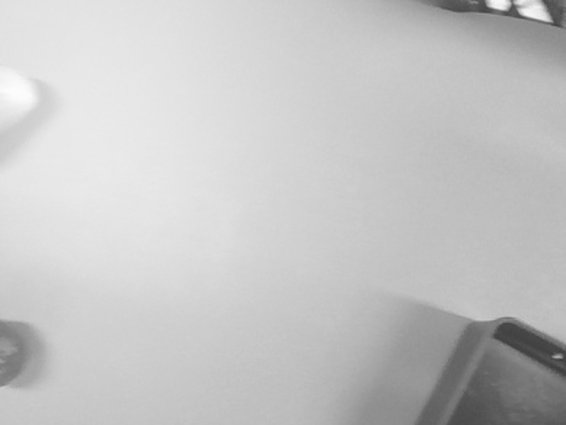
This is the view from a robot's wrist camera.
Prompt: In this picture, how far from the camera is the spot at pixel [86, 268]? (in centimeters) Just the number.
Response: 52.7

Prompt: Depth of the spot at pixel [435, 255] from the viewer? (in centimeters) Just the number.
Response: 49.6

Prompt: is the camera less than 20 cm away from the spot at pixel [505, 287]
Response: no

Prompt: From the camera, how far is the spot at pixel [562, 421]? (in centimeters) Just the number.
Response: 46.7

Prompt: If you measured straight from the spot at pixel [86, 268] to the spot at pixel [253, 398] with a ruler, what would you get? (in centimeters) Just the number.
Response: 19.5

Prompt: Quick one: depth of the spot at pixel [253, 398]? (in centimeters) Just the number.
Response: 49.8

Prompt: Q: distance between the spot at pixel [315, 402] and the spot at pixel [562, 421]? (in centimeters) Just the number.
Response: 21.6

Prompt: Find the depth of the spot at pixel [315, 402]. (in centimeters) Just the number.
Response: 49.2

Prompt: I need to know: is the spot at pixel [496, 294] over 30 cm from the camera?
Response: yes

